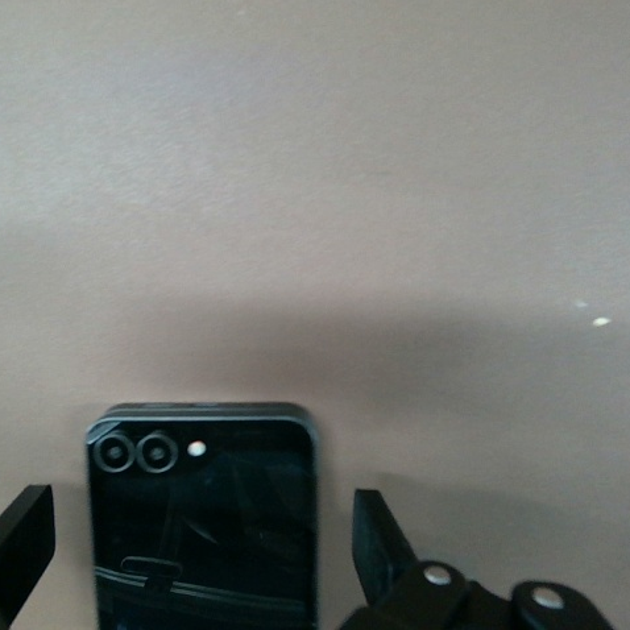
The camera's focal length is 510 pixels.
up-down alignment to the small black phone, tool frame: Up: 8 millimeters
